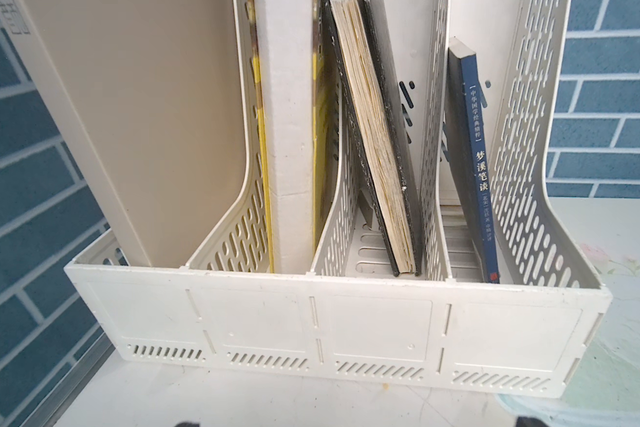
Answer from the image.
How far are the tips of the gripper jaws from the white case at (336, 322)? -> 0.111 m
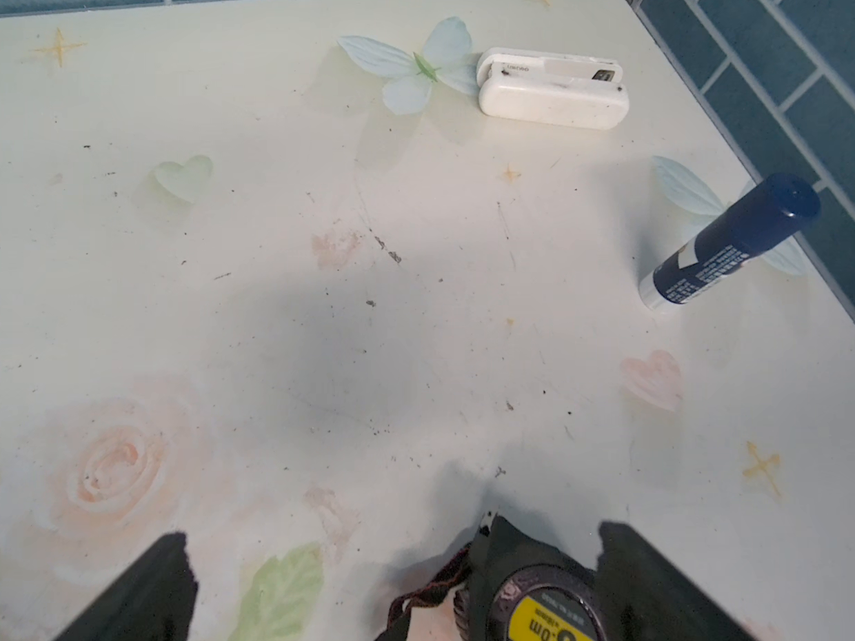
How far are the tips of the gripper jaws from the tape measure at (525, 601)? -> 0.117 m
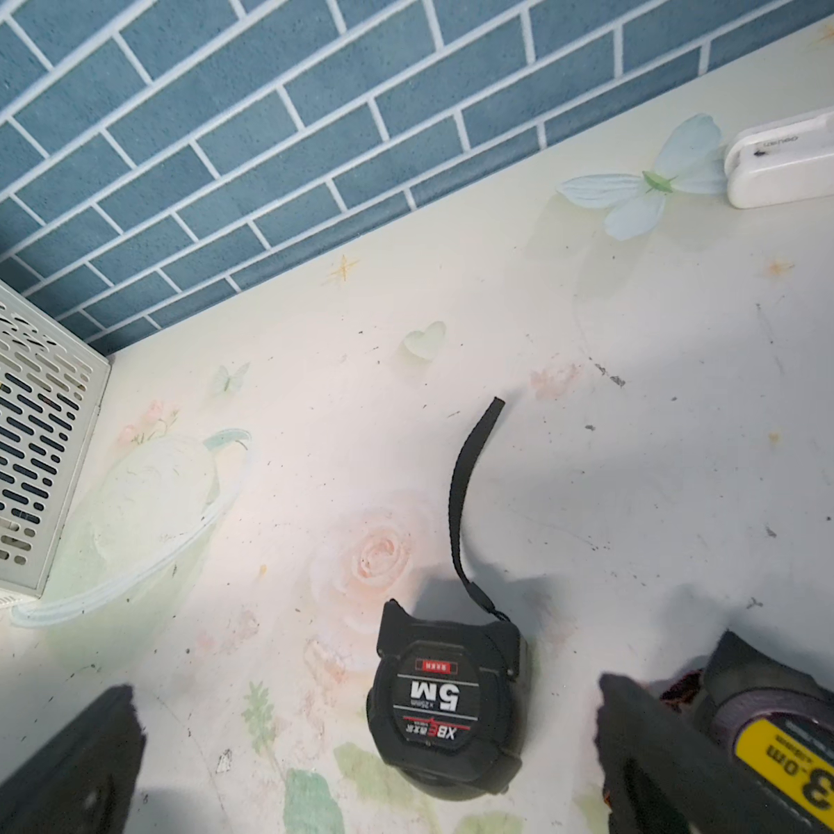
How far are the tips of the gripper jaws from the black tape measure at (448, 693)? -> 0.129 m
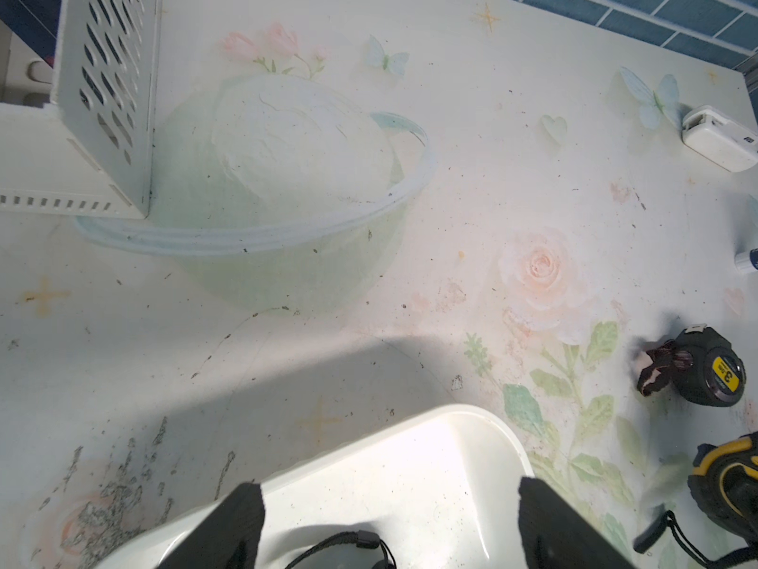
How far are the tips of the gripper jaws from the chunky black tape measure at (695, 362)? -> 0.351 m
